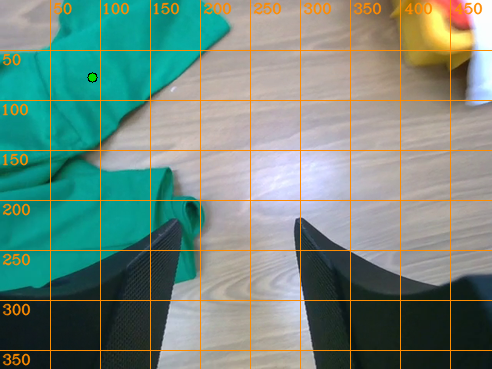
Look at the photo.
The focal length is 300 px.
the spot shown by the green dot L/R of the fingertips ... Left.
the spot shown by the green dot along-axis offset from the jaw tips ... 0.15 m.
